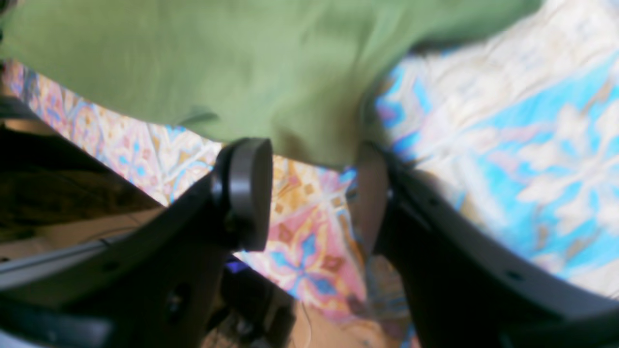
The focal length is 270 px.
Operator: What depth would a depth sensor at the camera report for pixel (334,26)?
1) 76.6 cm
2) 17.6 cm
3) 36.7 cm
4) 8.4 cm
Robot: 2) 17.6 cm
Operator: Which of pixel (561,52) and pixel (298,36) is the camera farther from?
1) pixel (298,36)
2) pixel (561,52)
Robot: 1) pixel (298,36)
Operator: Where along the depth axis is pixel (363,16), counting from the camera?
1) 11.3 cm
2) 35.9 cm
3) 24.4 cm
4) 16.6 cm
Robot: 4) 16.6 cm
Operator: Based on this photo, what's the distance between pixel (561,52) and pixel (572,34), in centimeters?
Robot: 0.9 cm
Operator: Along the viewing direction, how far away is pixel (572,34)?
1) 23.7 cm
2) 12.1 cm
3) 6.1 cm
4) 46.6 cm
Robot: 2) 12.1 cm
Operator: If I drew a straight line from pixel (298,36) to pixel (422,78), how long would it be?
1) 19.5 cm
2) 9.3 cm
Robot: 2) 9.3 cm
Operator: Give me the depth of pixel (422,78).
1) 7.2 cm
2) 10.5 cm
3) 4.9 cm
4) 15.3 cm
Robot: 4) 15.3 cm
Operator: What is the distance between the camera and pixel (313,120)?
1) 18.7 cm
2) 10.2 cm
3) 63.4 cm
4) 34.4 cm
Robot: 1) 18.7 cm
